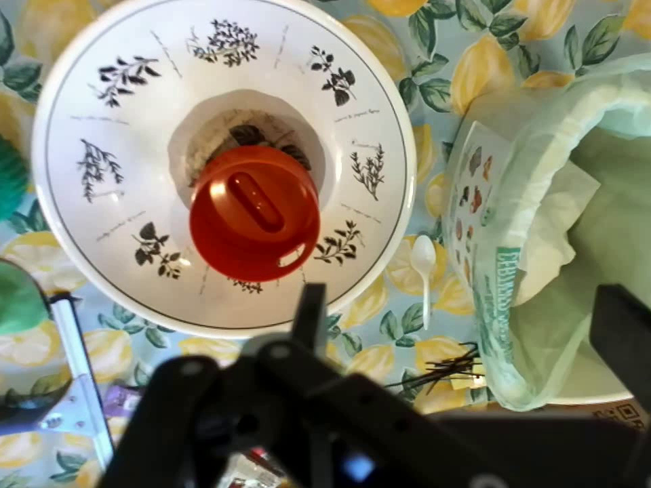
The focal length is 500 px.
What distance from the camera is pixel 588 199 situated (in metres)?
0.479

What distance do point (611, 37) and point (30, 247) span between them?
2.091 feet

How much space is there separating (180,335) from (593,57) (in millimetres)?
552

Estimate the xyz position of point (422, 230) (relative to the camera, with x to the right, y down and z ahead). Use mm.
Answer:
(113, -16, 571)

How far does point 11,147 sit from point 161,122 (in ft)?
0.442

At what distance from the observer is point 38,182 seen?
435mm

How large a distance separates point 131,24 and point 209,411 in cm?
39.0

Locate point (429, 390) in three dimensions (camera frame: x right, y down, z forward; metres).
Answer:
(0.142, 0.200, 0.669)

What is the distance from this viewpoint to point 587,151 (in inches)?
18.99

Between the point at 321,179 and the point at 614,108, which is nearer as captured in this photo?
the point at 614,108

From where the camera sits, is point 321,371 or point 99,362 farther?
point 99,362

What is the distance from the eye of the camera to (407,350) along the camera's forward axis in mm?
647

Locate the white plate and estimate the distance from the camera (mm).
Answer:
(137, 129), 480 mm

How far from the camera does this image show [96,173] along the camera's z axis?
47.8 cm

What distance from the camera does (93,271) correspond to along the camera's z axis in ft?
1.565

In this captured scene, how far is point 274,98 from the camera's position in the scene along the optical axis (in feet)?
1.586

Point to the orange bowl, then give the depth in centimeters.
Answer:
(254, 215), 51.9 centimeters

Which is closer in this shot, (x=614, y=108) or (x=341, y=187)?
(x=614, y=108)

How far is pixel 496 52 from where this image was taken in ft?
1.625
